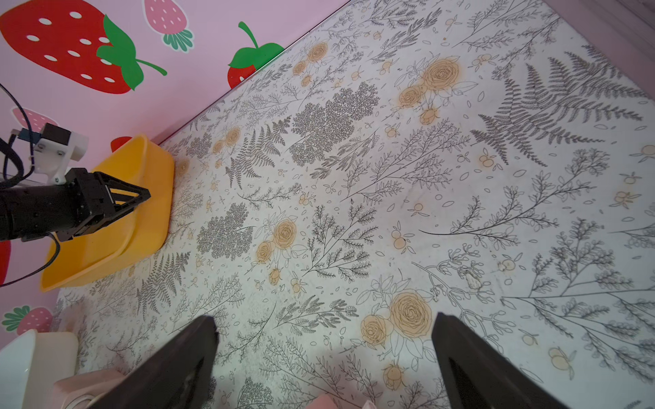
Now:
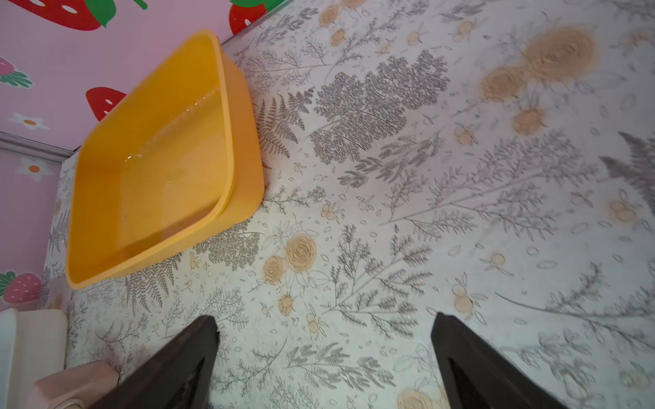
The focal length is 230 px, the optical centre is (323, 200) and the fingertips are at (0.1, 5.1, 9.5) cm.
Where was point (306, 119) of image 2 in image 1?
[286, 138]
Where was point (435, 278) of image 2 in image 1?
[380, 230]
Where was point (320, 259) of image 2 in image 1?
[299, 235]
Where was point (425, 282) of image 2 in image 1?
[373, 234]
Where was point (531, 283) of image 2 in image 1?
[440, 218]
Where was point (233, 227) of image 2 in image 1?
[232, 226]
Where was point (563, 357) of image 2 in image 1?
[464, 262]
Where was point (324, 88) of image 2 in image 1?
[298, 115]
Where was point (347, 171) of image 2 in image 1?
[316, 168]
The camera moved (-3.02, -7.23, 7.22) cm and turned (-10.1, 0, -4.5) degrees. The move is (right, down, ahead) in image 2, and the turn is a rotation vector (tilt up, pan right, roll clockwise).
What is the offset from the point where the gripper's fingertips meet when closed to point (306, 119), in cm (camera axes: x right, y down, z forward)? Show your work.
Match in image 1: (286, 138)
Lens distortion: small
With the camera's turn undone = (286, 138) rotated by (10.1, 0, 4.5) degrees = (290, 89)
Shift in y = 89 - 119 = -30 px
Pixels from centre = 89 - 200 = -111 px
Depth = (focal length · move down - pixels from centre · move ahead) / shift = (230 · (-7.23) - (-111) · 7.22) / (-30) = (-1662.9 - (-801.42)) / (-30) = -861.48 / (-30) = 28.7 cm
Right of the camera ≈ -2.0 cm
Down from the camera ≈ -9.4 cm
Offset = (right, down, depth) - fingertips = (-2.0, -9.4, 28.7) - (0.1, 5.1, 9.5) = (-2.1, -14.5, 19.2) cm
If I closed now, would that point be between the fingertips? no
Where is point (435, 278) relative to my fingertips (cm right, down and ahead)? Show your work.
Match in image 1: (380, 230)
Lens distortion: small
With the camera's turn undone = (380, 230) rotated by (10.1, 0, 4.5) degrees = (379, 194)
Shift in y = 194 - 278 = -84 px
Pixels from centre = 194 - 200 = -6 px
Depth = (focal length · move down - pixels from centre · move ahead) / shift = (230 · (-7.23) - (-6) · 7.22) / (-84) = (-1662.9 - (-43.32)) / (-84) = -1619.58 / (-84) = 19.3 cm
Right of the camera ≈ 9.4 cm
Down from the camera ≈ 6.1 cm
Offset = (right, down, depth) - fingertips = (9.4, 6.1, 19.3) - (0.1, 5.1, 9.5) = (9.3, 1.0, 9.8) cm
If I closed now, would that point be between the fingertips? no
